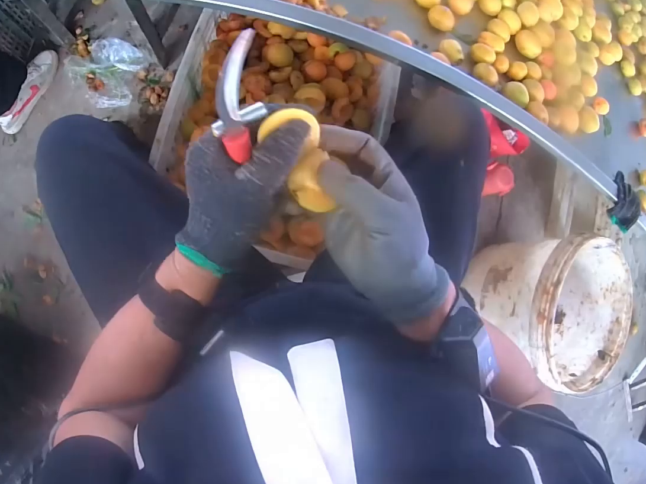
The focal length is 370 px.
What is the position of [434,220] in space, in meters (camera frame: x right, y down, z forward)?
(0.122, -0.024, 0.384)

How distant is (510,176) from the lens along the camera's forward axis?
75.6cm

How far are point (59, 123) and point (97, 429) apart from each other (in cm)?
32.5

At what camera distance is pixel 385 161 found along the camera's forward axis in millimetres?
262

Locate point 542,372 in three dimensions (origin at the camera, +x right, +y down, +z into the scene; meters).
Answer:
(0.422, 0.226, 0.559)

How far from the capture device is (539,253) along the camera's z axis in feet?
2.109

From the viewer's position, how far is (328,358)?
23.5cm

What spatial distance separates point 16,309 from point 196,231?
0.814 m

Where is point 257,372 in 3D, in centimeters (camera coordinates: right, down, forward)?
(-3.9, 8.0, 21.1)

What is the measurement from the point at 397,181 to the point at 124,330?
24.0cm

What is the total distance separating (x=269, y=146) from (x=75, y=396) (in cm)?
25.8

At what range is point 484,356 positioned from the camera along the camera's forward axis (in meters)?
0.232

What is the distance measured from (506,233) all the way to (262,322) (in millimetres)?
822

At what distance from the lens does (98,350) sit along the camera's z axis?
25.2cm

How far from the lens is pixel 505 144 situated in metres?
0.745

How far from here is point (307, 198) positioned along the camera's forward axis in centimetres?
26.0

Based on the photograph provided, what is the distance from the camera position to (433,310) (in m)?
0.265

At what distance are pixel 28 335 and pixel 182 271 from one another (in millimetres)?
788
